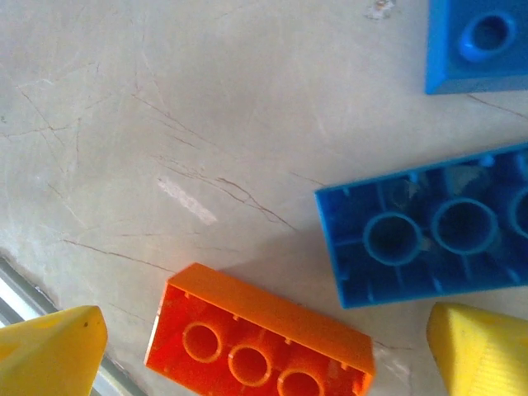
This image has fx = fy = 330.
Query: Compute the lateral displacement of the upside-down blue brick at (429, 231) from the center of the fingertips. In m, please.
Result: right: 0.041
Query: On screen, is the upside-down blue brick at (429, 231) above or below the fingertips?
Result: above
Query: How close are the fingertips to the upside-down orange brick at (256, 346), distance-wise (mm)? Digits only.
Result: 8
